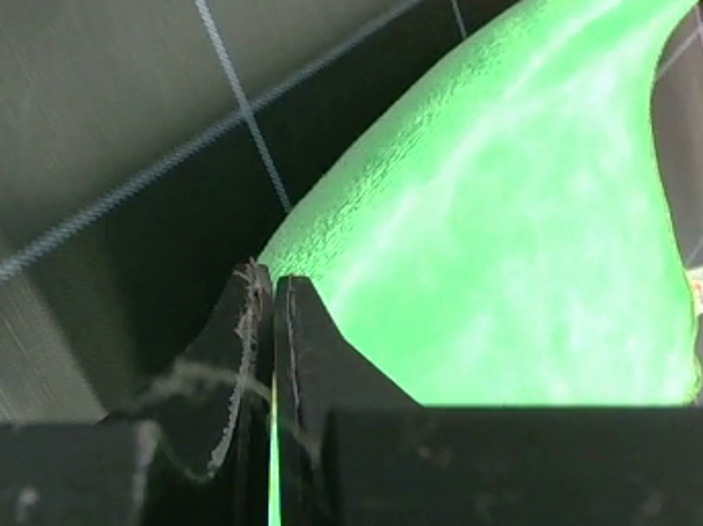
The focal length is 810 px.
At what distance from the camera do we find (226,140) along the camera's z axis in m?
0.227

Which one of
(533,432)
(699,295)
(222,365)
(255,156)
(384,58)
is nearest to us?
(533,432)

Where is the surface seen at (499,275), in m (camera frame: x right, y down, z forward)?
(0.056, 0.004, 0.313)

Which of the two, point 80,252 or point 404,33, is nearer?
point 80,252

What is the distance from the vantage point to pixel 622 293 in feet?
1.248

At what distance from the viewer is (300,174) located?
0.249 meters

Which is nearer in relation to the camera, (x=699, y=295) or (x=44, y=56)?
(x=44, y=56)

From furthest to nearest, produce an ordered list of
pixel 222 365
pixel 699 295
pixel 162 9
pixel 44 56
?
pixel 699 295, pixel 162 9, pixel 44 56, pixel 222 365

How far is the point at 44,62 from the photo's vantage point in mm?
186

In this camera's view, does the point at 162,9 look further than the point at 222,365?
Yes

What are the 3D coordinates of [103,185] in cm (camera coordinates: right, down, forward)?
(-6.3, -2.0, 20.1)

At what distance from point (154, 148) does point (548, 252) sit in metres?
0.186

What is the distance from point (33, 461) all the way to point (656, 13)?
0.353 metres

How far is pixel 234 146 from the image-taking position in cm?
23.0

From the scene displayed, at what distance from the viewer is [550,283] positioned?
0.340 metres

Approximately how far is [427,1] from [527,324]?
0.435 feet

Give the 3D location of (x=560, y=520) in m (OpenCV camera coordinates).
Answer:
(0.008, 0.010, 0.033)

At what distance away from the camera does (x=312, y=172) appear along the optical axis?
0.253 m

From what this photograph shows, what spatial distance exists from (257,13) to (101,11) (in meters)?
0.051

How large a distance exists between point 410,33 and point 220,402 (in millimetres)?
221

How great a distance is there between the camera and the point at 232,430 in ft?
0.250

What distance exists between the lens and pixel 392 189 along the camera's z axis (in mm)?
175

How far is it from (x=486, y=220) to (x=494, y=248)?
1.2 centimetres
